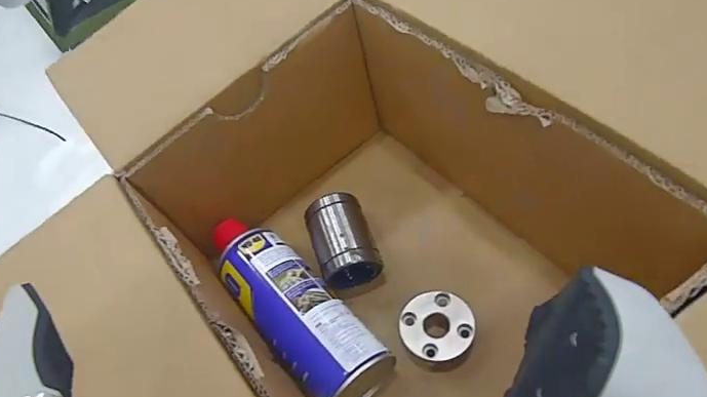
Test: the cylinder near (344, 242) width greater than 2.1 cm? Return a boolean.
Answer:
true
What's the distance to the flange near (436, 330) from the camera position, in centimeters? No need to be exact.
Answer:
40 cm or so.
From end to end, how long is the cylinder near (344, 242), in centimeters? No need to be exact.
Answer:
9 cm, roughly.
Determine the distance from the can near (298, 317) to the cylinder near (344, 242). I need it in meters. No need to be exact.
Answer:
About 0.08 m.
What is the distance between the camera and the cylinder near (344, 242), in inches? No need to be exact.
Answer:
About 16 in from the camera.
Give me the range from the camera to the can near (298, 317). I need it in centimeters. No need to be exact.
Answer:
That's 37 cm.
